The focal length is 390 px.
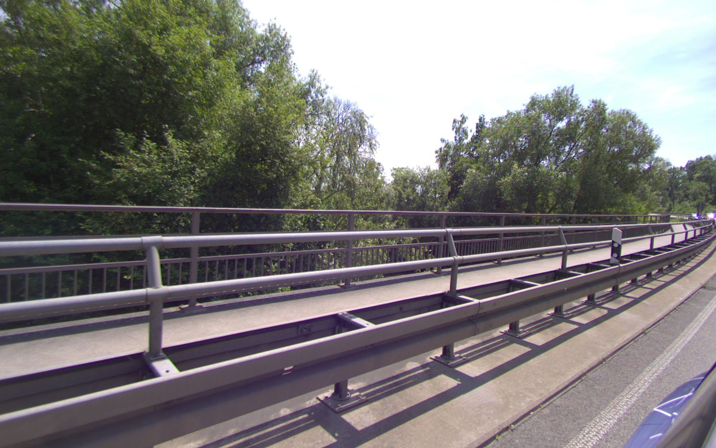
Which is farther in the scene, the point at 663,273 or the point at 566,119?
the point at 566,119

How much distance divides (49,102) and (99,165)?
74.7 inches

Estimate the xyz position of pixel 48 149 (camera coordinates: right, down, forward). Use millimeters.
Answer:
(-6901, -1601, 8618)

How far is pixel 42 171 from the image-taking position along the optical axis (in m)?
10.2

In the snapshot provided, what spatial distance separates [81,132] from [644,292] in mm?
12487

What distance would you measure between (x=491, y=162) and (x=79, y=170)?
115 feet

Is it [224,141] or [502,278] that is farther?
[224,141]

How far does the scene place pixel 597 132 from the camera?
36.0 metres

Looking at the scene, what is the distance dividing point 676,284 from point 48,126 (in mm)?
13961

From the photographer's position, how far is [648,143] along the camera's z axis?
1367 inches

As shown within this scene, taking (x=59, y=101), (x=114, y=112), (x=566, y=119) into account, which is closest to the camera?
(x=59, y=101)

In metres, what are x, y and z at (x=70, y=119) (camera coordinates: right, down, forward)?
(-6.84, -2.39, 9.17)

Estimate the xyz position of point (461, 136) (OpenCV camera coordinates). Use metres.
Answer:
(12.51, -10.23, 47.86)

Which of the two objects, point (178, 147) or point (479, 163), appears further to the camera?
point (479, 163)

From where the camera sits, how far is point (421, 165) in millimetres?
41747

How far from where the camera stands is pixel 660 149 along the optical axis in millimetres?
34118

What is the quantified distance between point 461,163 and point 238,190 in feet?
120

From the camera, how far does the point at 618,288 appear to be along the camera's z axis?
739 cm

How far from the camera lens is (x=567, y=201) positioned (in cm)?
3831

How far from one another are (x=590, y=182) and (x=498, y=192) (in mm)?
7400

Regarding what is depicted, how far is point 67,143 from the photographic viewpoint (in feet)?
29.3

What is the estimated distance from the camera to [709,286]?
8.78 metres

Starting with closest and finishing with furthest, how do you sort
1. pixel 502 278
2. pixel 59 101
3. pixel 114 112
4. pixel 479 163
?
pixel 502 278 < pixel 59 101 < pixel 114 112 < pixel 479 163
